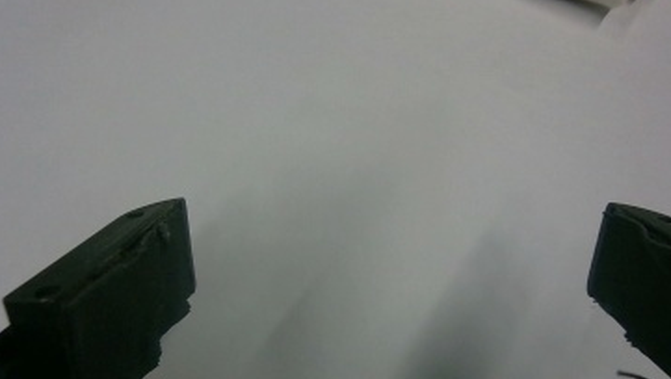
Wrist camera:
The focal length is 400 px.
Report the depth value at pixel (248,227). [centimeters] Approximately 14.0 centimeters.
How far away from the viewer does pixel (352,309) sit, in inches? 4.9 inches.
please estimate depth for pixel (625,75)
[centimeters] I'd say 17.8 centimeters.
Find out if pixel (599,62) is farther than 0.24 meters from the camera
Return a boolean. false
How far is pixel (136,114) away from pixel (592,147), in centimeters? Roughly 18.4 centimeters in a straight line.
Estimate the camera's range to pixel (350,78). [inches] Approximately 6.9 inches.
